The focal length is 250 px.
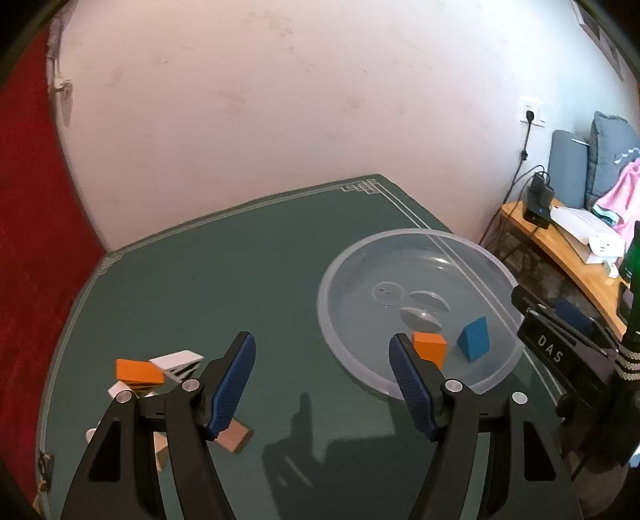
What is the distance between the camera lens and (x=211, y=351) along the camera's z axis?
24.5 cm

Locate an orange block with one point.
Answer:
(432, 346)

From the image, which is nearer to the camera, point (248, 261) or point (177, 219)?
point (248, 261)

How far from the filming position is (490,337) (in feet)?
0.670

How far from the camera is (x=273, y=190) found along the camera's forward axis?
535 mm

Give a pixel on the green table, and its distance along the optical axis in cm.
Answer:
(240, 260), 36.0 cm

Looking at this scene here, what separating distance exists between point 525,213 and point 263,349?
728 millimetres

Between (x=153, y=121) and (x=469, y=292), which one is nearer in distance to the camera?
(x=469, y=292)

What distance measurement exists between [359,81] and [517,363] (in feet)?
1.847

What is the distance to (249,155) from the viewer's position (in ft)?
1.563

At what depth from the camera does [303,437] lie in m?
0.169

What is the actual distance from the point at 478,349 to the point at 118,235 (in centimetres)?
79.6

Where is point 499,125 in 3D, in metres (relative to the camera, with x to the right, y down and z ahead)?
(0.522, -0.427, 0.482)

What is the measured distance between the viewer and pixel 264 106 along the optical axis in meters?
0.418

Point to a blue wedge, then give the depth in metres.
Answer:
(476, 338), 0.192 metres

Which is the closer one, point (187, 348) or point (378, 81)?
point (187, 348)

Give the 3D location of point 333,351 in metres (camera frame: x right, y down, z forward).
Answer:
(0.011, 0.066, 0.195)

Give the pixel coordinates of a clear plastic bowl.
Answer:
(400, 233)

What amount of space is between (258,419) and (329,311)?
121 mm

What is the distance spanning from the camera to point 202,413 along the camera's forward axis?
0.199 ft

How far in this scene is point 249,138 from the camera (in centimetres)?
45.4
